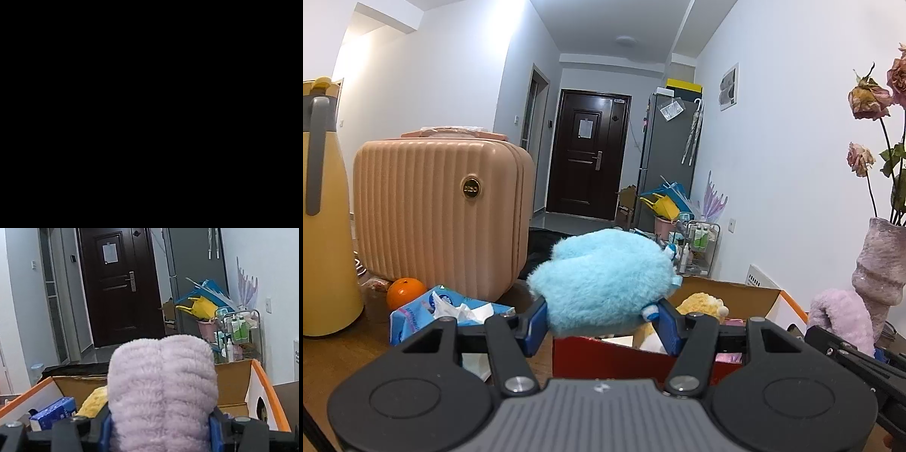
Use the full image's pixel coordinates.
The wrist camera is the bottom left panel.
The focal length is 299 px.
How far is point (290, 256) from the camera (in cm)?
123.5
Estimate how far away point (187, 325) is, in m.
2.966
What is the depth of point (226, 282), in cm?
288.0
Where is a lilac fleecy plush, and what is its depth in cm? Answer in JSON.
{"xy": [162, 407], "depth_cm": 11.0}
